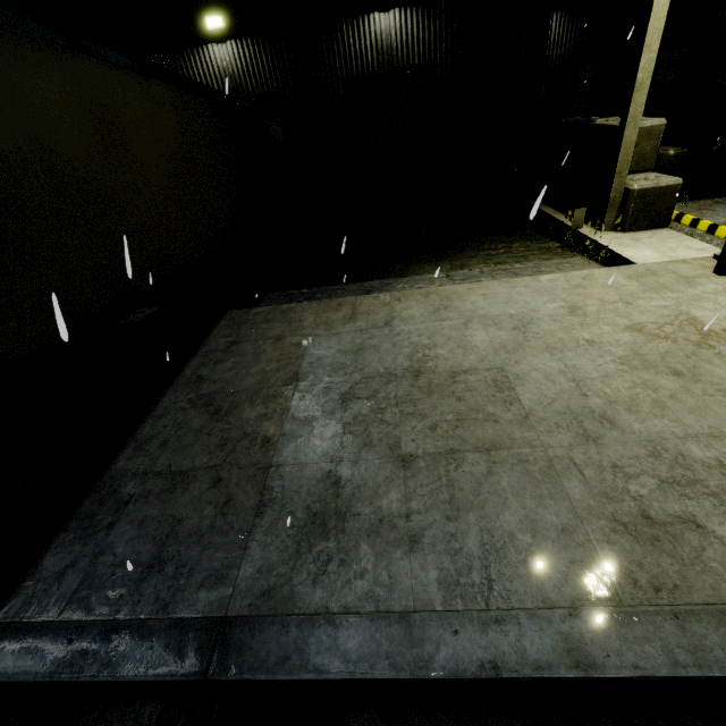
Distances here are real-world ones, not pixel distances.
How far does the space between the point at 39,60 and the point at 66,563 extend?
456 cm

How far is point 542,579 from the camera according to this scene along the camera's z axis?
7.70 ft

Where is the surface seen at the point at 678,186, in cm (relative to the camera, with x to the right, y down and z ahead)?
(641, -358, 736)

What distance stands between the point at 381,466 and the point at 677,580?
2.09 m

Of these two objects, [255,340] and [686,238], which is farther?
[686,238]

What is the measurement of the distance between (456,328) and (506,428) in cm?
198

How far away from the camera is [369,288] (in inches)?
326

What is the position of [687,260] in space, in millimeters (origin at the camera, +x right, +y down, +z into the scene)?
(5260, -1662, 5875)

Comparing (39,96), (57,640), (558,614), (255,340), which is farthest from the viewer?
(255,340)

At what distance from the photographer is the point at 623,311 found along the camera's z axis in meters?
4.87

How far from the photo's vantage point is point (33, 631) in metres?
2.48

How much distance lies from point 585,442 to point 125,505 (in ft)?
13.6

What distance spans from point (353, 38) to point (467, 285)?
9.92 meters

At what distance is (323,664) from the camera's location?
2111mm

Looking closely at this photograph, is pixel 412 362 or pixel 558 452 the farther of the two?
pixel 412 362

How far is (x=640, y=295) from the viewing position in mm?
5156

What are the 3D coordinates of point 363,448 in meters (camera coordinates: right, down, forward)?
(0.01, 0.82, 3.48)

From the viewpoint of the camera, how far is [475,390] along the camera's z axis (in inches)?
155

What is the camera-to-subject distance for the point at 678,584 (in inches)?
87.4

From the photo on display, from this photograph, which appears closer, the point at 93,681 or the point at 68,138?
the point at 93,681

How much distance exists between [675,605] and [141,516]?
154 inches

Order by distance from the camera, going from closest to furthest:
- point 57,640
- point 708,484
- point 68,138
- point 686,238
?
point 57,640
point 708,484
point 68,138
point 686,238

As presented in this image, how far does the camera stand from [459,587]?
7.79 ft
